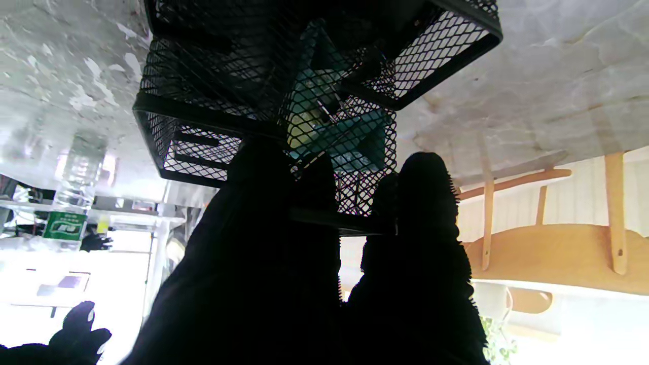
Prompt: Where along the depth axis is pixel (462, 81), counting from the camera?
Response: Approx. 16.8 cm

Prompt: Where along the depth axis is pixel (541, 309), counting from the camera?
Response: Approx. 24.9 cm

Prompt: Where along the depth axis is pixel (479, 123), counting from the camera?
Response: Approx. 21.5 cm

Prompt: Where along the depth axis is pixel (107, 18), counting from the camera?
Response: Approx. 14.1 cm

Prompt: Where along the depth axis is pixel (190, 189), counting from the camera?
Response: Approx. 53.6 cm

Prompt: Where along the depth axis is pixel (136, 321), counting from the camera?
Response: Approx. 247.9 cm

